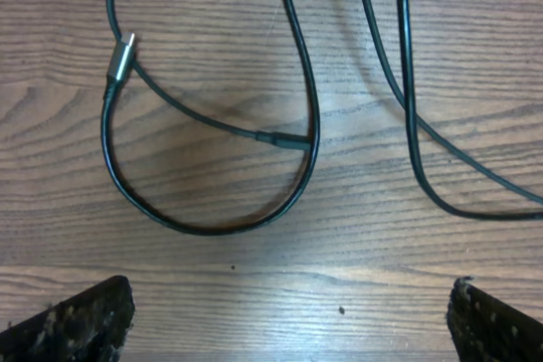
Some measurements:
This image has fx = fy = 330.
How far ahead along the tool axis is the silver-tipped plug near [125, 46] from the TCP? [centimetres] Roughly is fine. Just the number.
13
How far across, left or right, is the silver-tipped plug near [125, 46] from the jaws? [centimetres] Roughly is fine. Just the number. Count right as positive.
-10
Which direction, up or down in its own view, must the hand go to point right at the silver-tipped plug near [125, 46]?
up
